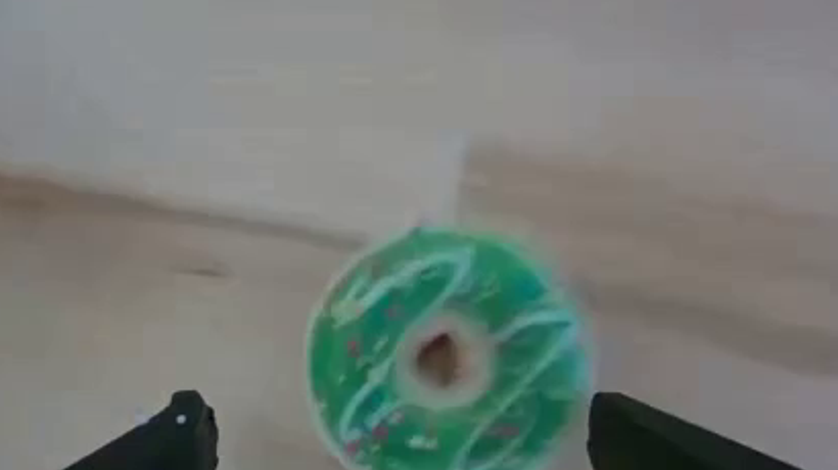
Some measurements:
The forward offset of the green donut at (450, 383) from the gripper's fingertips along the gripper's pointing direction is 0.5 cm.
